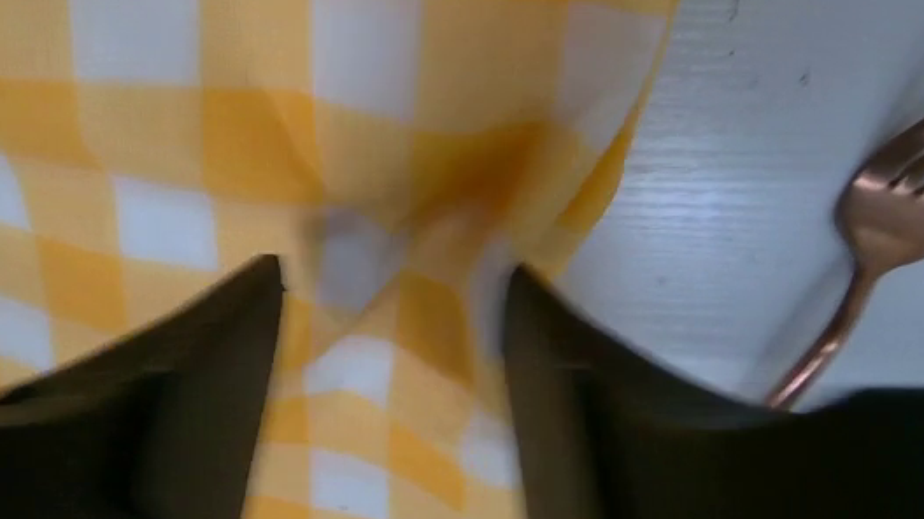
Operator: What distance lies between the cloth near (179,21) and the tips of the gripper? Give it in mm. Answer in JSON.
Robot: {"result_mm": 71}
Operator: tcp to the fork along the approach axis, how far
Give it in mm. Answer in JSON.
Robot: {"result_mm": 12}
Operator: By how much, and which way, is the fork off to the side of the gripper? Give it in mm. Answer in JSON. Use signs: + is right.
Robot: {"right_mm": 113}
